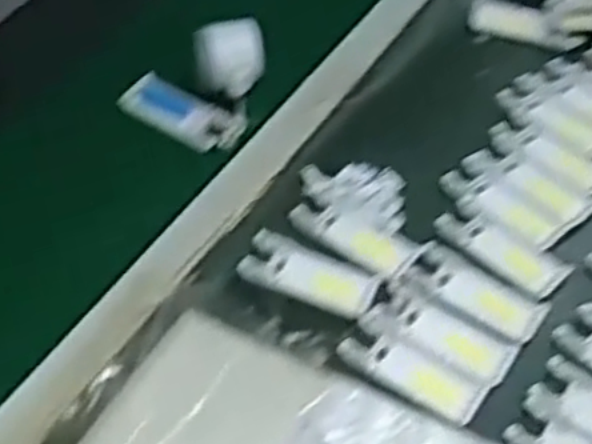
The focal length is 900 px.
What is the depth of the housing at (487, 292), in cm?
70.9
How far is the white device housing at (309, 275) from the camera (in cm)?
72.4
